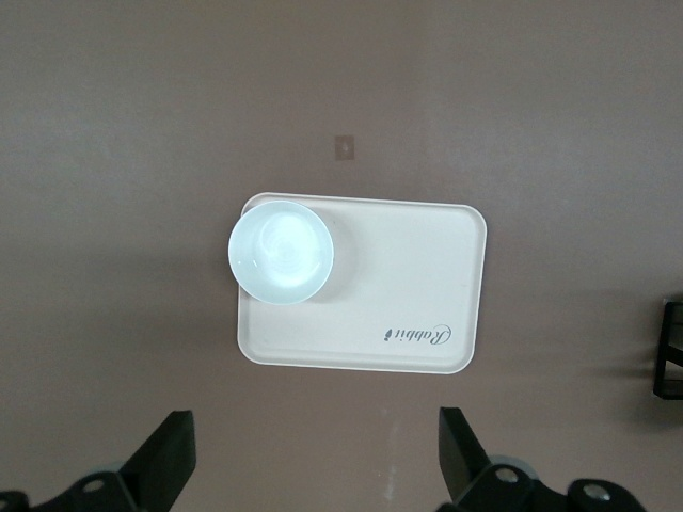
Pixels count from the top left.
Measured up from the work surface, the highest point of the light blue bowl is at 4.9 centimeters.
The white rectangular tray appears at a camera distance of 53.2 centimeters.
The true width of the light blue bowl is 11.9 centimeters.
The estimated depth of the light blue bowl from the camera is 50.7 centimeters.
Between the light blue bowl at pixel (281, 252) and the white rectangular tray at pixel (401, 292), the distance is 16.1 centimeters.
